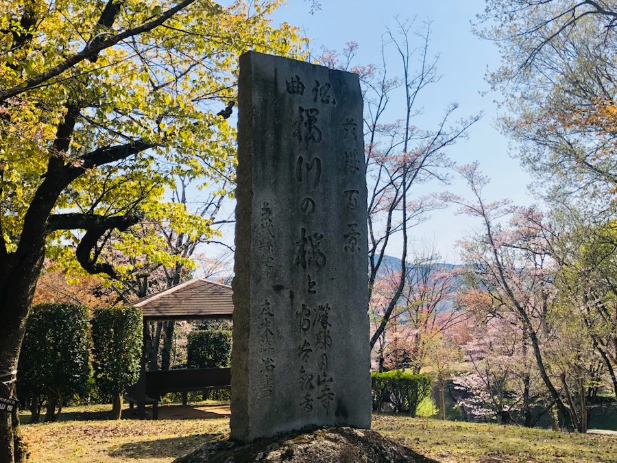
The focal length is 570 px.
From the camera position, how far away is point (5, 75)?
18.8 ft

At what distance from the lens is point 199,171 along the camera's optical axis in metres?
8.60

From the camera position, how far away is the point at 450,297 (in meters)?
27.3

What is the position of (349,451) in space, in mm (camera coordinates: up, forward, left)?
(-1740, 4533, -330)

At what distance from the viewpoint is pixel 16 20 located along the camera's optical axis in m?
6.77

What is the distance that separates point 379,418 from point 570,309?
19.6ft

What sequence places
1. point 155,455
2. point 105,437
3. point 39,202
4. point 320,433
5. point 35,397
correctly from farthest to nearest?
point 35,397 → point 105,437 → point 155,455 → point 39,202 → point 320,433

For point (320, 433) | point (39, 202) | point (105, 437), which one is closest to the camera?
point (320, 433)

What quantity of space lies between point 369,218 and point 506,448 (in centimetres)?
1047

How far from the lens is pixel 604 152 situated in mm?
9784

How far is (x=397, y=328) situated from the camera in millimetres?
26382

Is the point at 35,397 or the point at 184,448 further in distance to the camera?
the point at 35,397

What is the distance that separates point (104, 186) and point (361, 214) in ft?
14.9

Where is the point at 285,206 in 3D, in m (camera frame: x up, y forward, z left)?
(0.21, 4.93, 0.20)

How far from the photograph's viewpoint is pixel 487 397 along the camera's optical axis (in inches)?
933

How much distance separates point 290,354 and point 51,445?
6230 millimetres

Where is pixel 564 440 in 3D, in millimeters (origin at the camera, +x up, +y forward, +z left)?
(-3469, 9416, -4266)

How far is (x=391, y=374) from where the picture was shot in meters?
17.0

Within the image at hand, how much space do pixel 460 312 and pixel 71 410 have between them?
1824 cm

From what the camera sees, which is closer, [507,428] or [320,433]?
[320,433]

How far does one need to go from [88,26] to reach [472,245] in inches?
665

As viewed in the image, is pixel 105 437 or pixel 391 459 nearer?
pixel 391 459

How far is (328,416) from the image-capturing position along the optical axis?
4.99 metres
